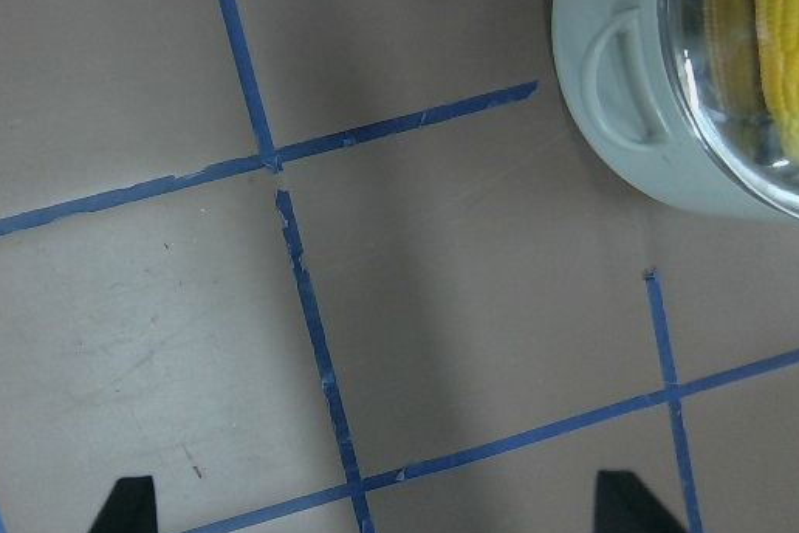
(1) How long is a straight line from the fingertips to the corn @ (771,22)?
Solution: roughly 40.0 cm
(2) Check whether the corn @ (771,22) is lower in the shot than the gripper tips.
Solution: no
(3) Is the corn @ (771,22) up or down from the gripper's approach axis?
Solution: up
